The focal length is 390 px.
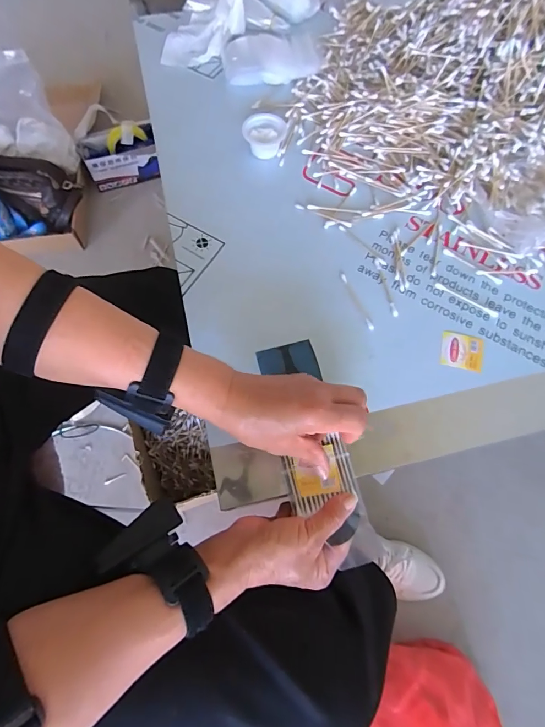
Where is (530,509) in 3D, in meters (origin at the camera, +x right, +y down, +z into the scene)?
(0.533, 0.300, 0.803)

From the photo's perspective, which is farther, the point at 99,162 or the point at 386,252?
the point at 99,162

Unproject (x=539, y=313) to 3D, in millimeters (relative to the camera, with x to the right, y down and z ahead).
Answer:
(296, -56, 431)

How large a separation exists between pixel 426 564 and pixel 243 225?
0.66 metres

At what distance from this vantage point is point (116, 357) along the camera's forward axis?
282 millimetres

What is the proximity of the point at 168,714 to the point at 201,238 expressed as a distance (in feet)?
1.42

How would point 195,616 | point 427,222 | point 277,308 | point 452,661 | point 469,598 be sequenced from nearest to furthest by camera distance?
point 195,616 → point 277,308 → point 427,222 → point 452,661 → point 469,598

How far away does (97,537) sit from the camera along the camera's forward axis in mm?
330

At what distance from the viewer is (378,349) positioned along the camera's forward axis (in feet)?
1.36

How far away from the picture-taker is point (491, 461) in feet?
2.74

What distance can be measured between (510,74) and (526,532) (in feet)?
2.64

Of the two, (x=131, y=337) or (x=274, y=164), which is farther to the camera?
(x=274, y=164)

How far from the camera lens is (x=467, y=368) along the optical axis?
40.9 cm

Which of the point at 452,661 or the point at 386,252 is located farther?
the point at 452,661

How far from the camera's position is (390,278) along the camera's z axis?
44.3cm

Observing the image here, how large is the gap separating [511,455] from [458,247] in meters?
0.59

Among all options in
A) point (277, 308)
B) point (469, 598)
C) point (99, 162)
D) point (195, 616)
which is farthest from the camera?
point (99, 162)

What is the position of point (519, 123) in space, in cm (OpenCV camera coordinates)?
(28.8, -28.0, 45.5)

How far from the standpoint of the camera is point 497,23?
449 millimetres

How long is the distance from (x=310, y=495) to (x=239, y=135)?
0.46m

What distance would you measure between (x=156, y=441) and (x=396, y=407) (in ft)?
1.63

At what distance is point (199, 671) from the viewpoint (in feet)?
0.92

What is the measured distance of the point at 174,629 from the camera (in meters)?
0.26
